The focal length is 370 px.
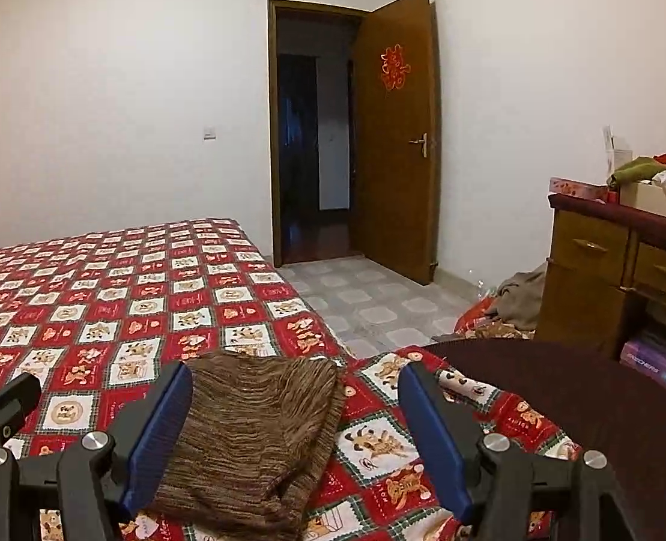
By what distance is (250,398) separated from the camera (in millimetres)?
410

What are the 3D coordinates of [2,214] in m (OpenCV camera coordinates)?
(-2.158, -0.378, 1.671)

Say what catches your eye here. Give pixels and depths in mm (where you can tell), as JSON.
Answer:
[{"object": "dark round table", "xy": [584, 396], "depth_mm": 401}, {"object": "wooden dresser", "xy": [650, 269]}]

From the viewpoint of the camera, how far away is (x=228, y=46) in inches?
84.96

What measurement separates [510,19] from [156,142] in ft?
7.551

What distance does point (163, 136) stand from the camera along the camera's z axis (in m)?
2.145

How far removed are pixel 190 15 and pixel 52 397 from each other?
257.3 centimetres

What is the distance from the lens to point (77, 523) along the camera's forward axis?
49mm

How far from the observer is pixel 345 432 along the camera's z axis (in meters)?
0.377

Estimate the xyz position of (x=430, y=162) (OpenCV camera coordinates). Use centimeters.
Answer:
(64.1, -69.3, 226.2)

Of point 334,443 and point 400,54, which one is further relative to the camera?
point 400,54

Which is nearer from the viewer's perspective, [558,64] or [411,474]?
[411,474]

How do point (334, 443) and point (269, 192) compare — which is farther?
point (269, 192)

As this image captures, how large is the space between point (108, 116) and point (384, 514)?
2.537 meters

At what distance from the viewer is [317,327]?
0.636m

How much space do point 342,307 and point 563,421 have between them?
1810mm

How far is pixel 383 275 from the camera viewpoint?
8.807ft

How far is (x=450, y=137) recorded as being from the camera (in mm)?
2165
